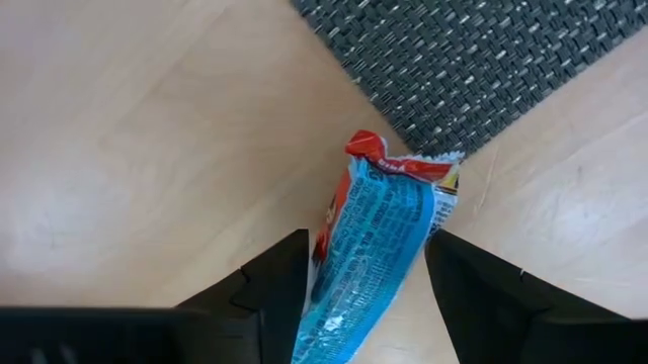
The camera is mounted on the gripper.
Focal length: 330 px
Which is the more distant of the surface at 316,229 and the blue granola bar at pixel 380,243? Answer: The surface at 316,229
Which is the more distant of the surface at 114,198 and the surface at 485,257? Answer: The surface at 114,198
Depth reading at the surface at 32,297? Answer: Roughly 12.0 centimetres
In this picture, how far from the camera is the surface at 185,273? Answer: Roughly 12.0 centimetres
Camera-to-surface at 297,135 range? Answer: Roughly 10.4 centimetres
How far is the blue granola bar at pixel 380,243 away from the surface at 485,257? Answer: Roughly 2.7 centimetres
What's the as-the-crow-flies distance from the surface at 32,297 to the surface at 185,273? Answer: Roughly 5.7 centimetres
At what distance from the camera does the surface at 154,302 appear? Answer: Roughly 12.3 centimetres
